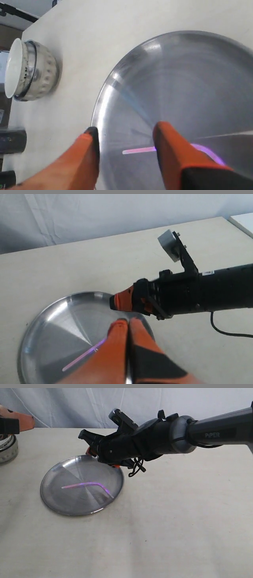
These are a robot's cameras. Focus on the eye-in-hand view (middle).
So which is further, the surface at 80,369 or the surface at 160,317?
the surface at 160,317
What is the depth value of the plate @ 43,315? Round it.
43 cm
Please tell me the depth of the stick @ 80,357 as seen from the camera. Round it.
39 cm
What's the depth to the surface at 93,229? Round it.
69 cm
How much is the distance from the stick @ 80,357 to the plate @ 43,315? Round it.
13 cm
